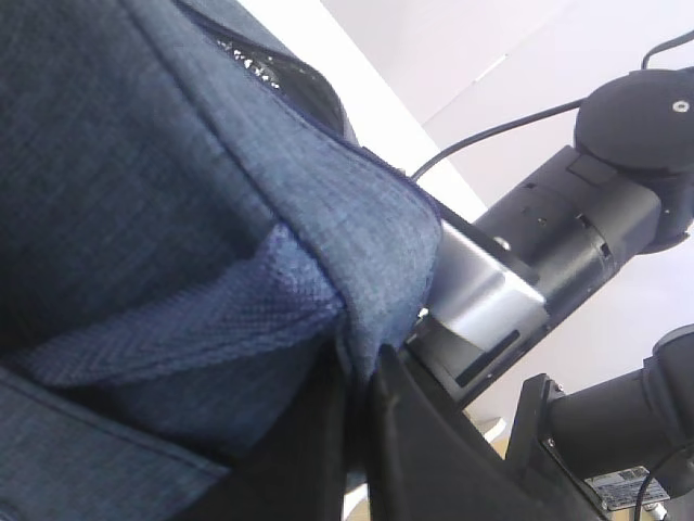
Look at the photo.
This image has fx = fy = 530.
Of point (252, 408) and point (592, 75), which lies nearer to the camera?
Point (252, 408).

Report the depth value at point (541, 17).
About 94.8 centimeters.

What depth does the camera see point (479, 367) at?
About 24.2 centimeters.

How far apart, point to point, are point (534, 16) and point (137, 97)?
About 99.7 centimeters.

Work out how far point (252, 408) is from point (193, 97).
About 6.0 centimeters.

How far off is point (534, 16) from whoever took this picture?
About 94.6 centimeters.

Point (193, 97) — depth?
About 9.4 centimeters.

